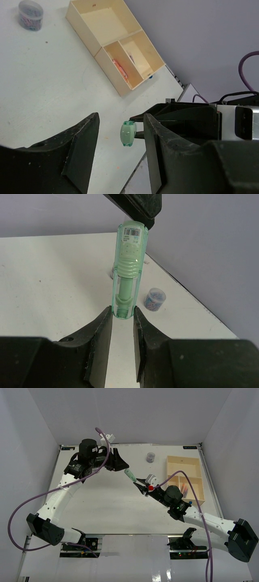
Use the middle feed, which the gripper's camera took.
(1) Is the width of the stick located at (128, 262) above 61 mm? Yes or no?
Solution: No
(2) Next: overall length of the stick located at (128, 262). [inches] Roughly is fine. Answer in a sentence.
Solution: From one end to the other, the stick located at (128, 262) is roughly 3 in.
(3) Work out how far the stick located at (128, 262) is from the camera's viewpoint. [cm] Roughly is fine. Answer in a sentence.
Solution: The range from the camera to the stick located at (128, 262) is 13 cm.
